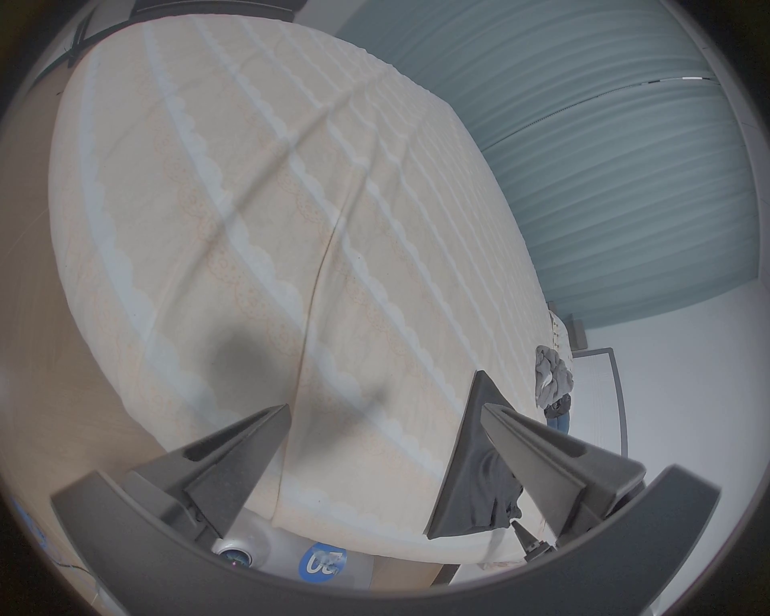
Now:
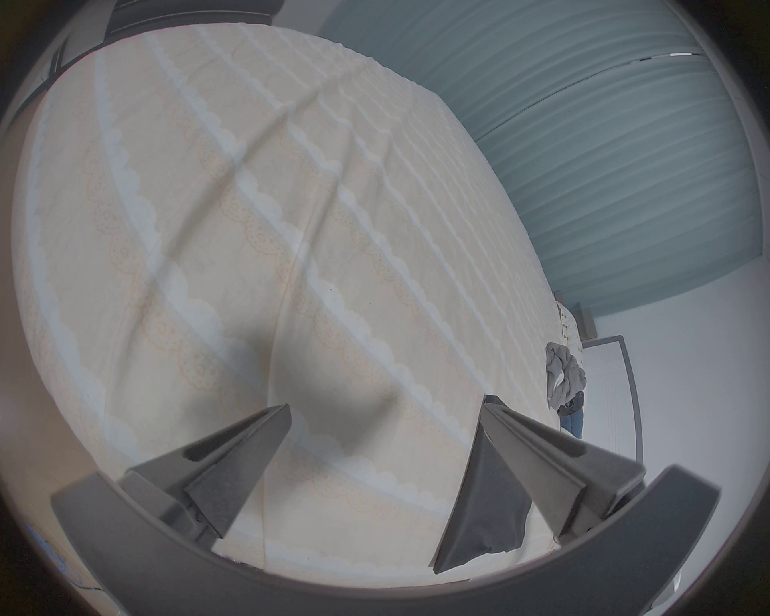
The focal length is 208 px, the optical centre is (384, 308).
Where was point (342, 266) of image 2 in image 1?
[368, 242]
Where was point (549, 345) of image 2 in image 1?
[539, 348]
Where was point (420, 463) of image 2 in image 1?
[422, 419]
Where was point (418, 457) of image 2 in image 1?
[420, 413]
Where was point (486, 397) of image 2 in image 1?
[478, 374]
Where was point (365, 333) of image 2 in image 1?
[383, 297]
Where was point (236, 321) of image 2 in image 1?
[287, 268]
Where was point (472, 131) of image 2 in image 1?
[479, 141]
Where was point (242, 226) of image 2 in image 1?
[293, 197]
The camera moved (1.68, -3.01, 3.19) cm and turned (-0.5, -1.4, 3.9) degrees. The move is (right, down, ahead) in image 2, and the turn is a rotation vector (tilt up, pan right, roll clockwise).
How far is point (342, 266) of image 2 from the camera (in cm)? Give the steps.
In image 1: (368, 242)
Lens distortion: small
Corrected for the turn = (368, 242) rotated by (0.5, 1.4, -3.9) degrees = (369, 241)
Shift in x = 369 - 342 = 27 px
Pixels from centre = 369 - 384 = -15 px
Depth = (focal length * move right - pixels from centre * move ahead) / shift = (208 * 1.68 - (-15) * 3.19) / 27 = (349.44 - (-47.85)) / 27 = 397.29 / 27 = 14.7 cm
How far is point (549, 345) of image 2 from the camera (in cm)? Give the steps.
In image 1: (539, 348)
Lens distortion: too large to triangulate
Depth by eye ≈ 58.8 cm
